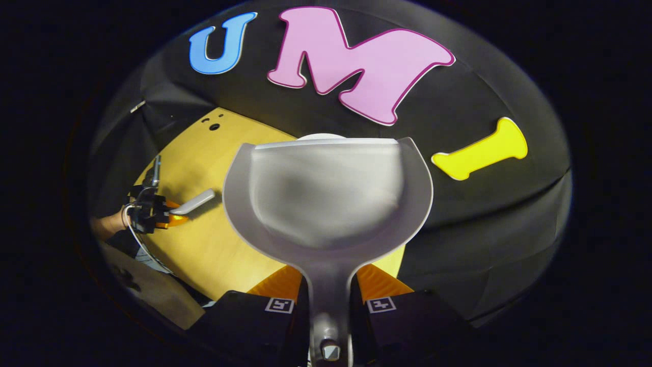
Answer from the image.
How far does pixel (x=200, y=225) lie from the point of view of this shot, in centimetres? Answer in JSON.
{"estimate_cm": 35.7}
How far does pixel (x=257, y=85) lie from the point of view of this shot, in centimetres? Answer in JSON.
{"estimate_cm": 37.0}
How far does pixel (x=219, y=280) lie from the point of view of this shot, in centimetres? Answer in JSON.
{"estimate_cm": 29.8}
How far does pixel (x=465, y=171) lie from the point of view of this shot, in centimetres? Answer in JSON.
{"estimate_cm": 34.3}
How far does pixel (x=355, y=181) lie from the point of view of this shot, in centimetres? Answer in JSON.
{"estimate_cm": 17.5}
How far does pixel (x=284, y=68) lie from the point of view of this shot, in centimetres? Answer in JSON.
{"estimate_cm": 28.8}
